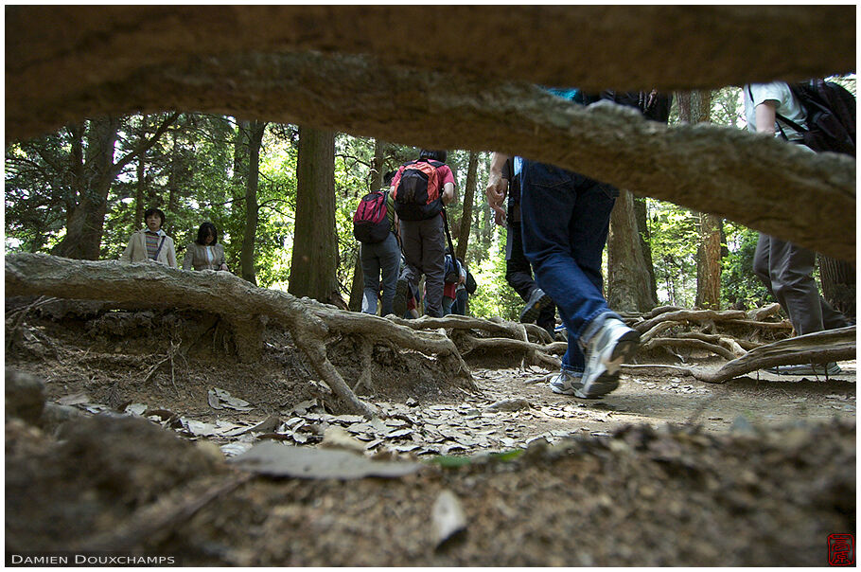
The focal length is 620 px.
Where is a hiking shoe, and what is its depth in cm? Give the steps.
Pixel: (606, 357)
Endpoints: (587, 398), (623, 323)
Apparent span = sqrt((623 - 587)^2 + (398 - 323)^2) = 83 px
Physical span ≈ 25.1 cm
Distance = focal length * physical span / apparent span = 620 * 25.1 / 83 = 187.5 cm
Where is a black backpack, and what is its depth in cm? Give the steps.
Pixel: (825, 116)
Endpoints: (805, 81), (853, 156)
Apparent span = sqrt((853 - 805)^2 + (156 - 81)^2) = 89 px
Physical span ≈ 33.2 cm
Distance = focal length * physical span / apparent span = 620 * 33.2 / 89 = 231.3 cm
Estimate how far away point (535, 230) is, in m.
2.28
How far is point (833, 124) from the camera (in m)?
2.30
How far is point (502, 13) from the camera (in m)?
0.96
